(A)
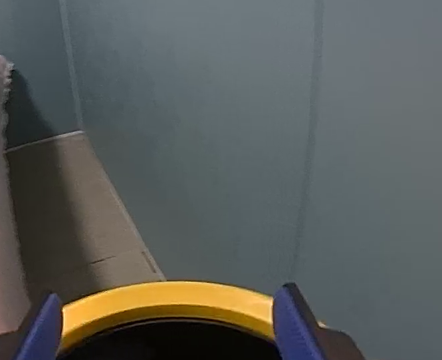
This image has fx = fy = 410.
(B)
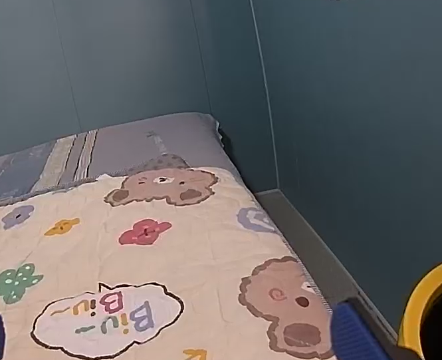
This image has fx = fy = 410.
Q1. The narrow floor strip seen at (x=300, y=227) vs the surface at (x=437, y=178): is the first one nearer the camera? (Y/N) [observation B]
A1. N

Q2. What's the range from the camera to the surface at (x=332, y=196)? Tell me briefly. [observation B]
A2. Estimated at 4 ft.

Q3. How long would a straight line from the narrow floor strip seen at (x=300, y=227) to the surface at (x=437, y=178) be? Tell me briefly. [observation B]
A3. Estimated: 3 ft.

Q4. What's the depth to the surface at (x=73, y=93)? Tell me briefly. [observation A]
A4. 6 ft, roughly.

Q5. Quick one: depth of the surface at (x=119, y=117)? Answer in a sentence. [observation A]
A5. The camera is 3 ft from the surface at (x=119, y=117).

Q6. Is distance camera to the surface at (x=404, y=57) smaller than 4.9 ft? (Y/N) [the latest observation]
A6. Y

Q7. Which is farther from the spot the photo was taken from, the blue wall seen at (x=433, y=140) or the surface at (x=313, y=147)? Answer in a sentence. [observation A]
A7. The surface at (x=313, y=147) is more distant.

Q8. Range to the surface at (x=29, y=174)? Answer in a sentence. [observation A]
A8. I'd say 5 ft.

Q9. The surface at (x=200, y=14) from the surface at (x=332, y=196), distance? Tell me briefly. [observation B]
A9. Estimated: 3 ft.

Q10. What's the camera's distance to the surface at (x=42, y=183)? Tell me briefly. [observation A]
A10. Looks like 5 ft.

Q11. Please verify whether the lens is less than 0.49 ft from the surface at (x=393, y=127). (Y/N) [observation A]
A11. N

